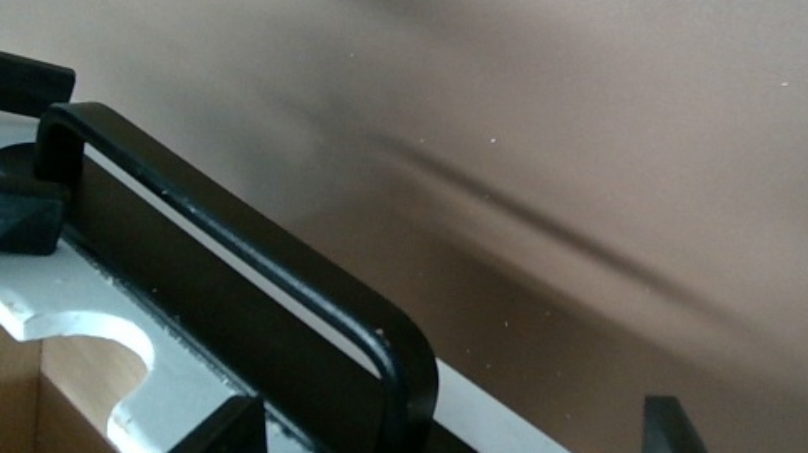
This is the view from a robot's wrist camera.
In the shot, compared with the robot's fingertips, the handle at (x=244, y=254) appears higher.
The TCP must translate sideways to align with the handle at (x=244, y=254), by 54 millimetres left.
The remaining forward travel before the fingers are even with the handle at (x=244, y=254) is 5 millimetres.
